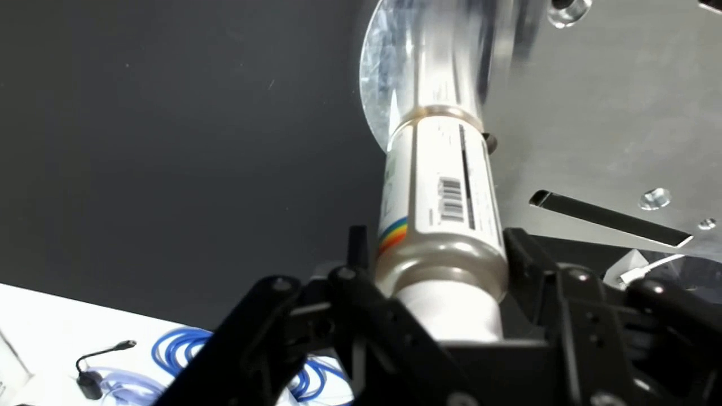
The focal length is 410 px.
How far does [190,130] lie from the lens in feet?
0.799

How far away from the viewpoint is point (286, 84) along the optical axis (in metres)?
0.216

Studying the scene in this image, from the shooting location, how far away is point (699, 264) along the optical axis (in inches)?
21.48

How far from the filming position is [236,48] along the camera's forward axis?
205mm

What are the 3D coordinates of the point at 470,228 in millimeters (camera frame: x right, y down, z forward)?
(36, 8, 138)

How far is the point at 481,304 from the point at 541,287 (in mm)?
22

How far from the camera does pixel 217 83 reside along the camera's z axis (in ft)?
0.723

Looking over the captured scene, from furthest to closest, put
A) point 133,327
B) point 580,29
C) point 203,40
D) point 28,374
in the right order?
1. point 28,374
2. point 133,327
3. point 203,40
4. point 580,29

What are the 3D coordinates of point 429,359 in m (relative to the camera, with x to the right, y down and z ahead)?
(0.013, 0.030, 0.081)

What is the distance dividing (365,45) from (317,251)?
0.570ft

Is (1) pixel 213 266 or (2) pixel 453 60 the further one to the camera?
(1) pixel 213 266

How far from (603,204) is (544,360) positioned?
0.544ft

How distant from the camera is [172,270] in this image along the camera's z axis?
0.348 meters

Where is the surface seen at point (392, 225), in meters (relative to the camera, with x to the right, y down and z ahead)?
(0.010, 0.007, 0.147)

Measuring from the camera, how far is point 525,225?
243 mm

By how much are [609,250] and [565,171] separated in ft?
0.322

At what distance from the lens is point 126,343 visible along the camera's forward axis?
519 mm

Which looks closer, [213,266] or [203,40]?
[203,40]

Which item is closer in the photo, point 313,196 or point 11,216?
point 313,196

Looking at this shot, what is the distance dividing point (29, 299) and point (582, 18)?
559mm

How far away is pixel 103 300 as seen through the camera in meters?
0.396

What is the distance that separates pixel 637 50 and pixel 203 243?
29.3cm

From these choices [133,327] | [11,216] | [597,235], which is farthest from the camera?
[133,327]
